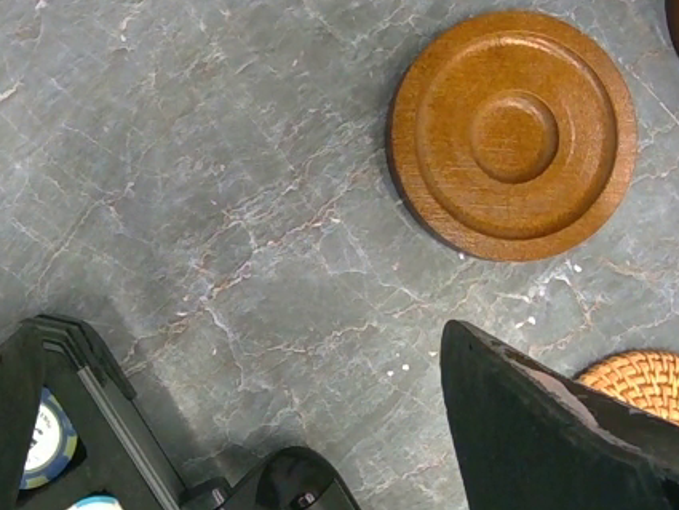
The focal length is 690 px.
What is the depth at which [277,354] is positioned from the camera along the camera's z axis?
12.09 inches

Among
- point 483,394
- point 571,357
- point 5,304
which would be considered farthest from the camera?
point 571,357

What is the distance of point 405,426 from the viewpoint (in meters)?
0.316

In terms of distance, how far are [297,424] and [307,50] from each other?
16.7cm

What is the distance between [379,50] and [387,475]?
0.626 feet

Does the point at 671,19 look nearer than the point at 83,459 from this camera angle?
No

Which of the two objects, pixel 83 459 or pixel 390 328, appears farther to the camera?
pixel 390 328

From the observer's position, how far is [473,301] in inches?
12.65

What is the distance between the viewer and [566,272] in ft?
1.077

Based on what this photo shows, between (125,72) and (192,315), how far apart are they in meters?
0.112

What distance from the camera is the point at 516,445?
112 millimetres

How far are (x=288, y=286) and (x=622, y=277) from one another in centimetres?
15.2

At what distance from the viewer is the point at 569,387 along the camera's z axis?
0.110 meters

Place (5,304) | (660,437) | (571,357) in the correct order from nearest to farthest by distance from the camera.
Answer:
1. (660,437)
2. (5,304)
3. (571,357)

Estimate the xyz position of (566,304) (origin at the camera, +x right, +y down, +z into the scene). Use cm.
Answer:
(10.1, 2.2, 32.8)

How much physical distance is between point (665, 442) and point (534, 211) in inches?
9.20

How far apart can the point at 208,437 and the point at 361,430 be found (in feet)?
0.225

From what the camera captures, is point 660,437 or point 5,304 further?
point 5,304

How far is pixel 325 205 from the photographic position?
311 mm

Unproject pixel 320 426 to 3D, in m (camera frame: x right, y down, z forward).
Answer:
(-0.009, 0.076, 0.310)

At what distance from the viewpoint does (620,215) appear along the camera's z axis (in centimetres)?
33.2

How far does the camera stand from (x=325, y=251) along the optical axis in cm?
31.1

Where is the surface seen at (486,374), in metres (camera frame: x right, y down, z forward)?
(0.025, 0.021, 0.126)
